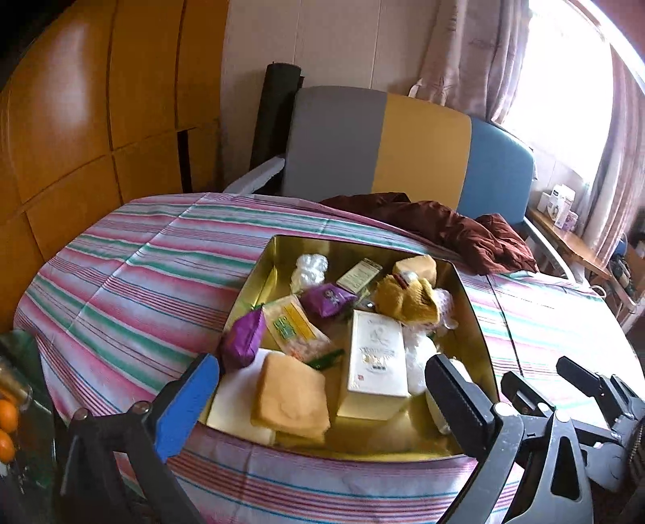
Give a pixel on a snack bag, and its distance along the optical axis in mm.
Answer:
(296, 329), 262 mm

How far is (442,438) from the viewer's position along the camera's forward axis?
0.644 ft

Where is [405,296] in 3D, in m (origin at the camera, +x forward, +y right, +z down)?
(0.250, 0.089, 0.015)

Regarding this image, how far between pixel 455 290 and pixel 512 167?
949mm

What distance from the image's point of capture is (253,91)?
3.300 feet

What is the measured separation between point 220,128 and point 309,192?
73.6 cm

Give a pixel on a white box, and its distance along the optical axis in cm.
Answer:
(377,358), 20.7 cm

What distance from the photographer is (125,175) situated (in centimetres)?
63.0

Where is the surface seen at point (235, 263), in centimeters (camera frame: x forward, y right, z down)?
(38.3, -13.8, -3.1)

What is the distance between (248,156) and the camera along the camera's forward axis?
125.4 cm

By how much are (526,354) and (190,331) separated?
49.4 cm

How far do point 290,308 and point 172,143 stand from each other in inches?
41.05

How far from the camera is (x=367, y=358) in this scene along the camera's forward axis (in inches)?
8.11

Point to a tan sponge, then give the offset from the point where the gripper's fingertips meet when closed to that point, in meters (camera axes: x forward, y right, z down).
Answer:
(290, 396), offset (0.048, -0.023, 0.055)

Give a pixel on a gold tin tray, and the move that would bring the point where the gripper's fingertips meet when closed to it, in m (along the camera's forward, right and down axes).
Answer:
[476, 318], offset (0.129, 0.191, 0.010)

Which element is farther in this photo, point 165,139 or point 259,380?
point 165,139

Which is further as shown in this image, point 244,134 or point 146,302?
point 244,134

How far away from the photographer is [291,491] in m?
0.155

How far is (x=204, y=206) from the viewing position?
54.0 centimetres

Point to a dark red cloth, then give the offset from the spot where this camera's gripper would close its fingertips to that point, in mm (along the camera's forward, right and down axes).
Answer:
[455,229], offset (311, 273, -140)

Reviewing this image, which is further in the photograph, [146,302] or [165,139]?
[165,139]

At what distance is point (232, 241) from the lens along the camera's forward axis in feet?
1.410
